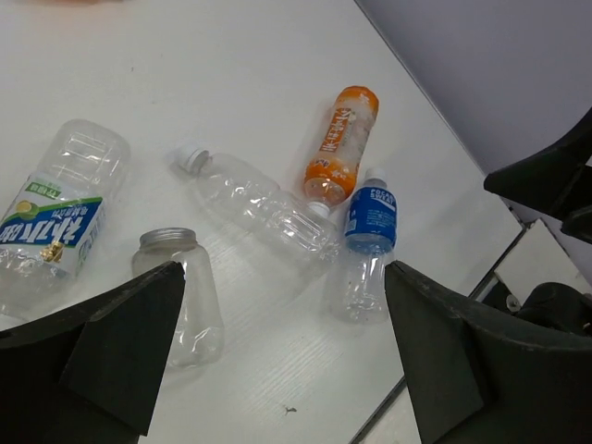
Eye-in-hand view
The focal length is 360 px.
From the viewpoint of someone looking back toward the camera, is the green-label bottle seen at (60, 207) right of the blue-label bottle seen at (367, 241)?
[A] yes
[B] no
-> A
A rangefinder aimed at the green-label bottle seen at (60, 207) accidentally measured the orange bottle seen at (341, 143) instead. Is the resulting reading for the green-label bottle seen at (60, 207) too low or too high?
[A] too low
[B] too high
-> B
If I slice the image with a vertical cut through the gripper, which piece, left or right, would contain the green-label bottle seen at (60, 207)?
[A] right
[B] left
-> B
